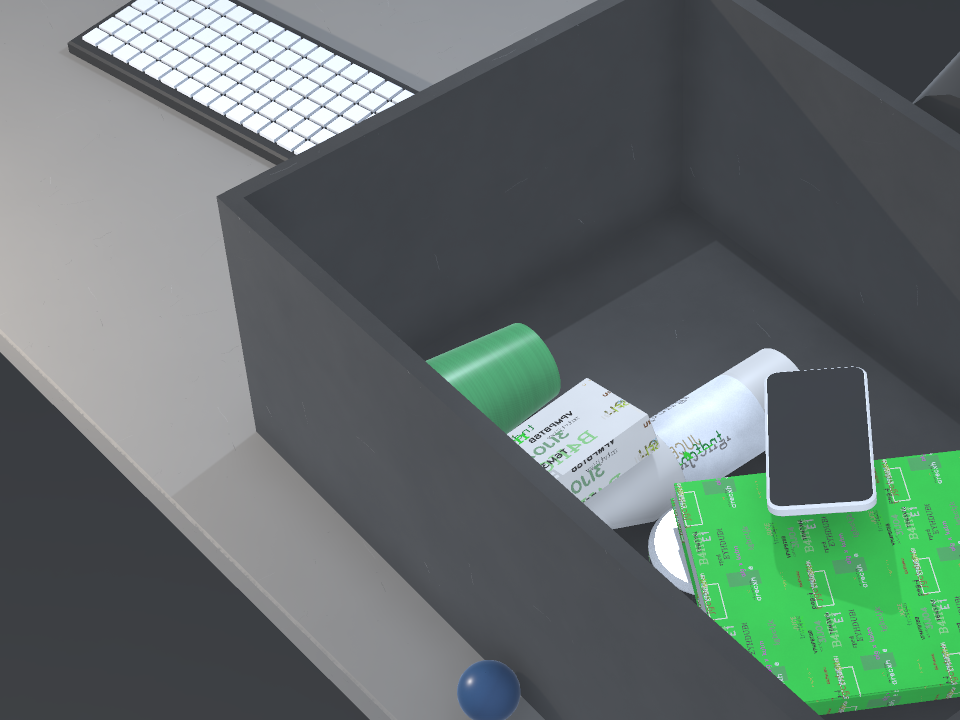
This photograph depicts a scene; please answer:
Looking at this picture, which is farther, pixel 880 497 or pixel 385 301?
pixel 385 301

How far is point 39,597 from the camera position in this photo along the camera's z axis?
2491mm

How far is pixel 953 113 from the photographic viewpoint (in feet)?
5.078

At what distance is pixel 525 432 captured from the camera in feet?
5.095

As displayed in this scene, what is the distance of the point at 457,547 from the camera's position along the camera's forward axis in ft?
4.782

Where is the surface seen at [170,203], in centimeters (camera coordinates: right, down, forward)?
(-24.3, -12.3, 184.6)

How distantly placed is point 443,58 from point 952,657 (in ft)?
2.439

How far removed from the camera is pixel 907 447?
5.312 feet

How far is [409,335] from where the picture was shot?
1.693m

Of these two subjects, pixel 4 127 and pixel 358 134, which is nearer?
pixel 358 134

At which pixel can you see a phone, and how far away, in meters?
[818,442], 1.519 meters

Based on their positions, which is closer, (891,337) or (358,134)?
(358,134)

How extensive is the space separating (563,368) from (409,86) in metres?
0.357

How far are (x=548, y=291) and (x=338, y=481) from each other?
26.2 cm

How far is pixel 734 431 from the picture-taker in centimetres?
157.0

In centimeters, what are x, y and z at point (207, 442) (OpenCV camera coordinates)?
(-19.2, 5.8, 166.0)

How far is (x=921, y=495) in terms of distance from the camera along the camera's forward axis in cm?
151.9

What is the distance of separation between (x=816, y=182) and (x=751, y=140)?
67 millimetres
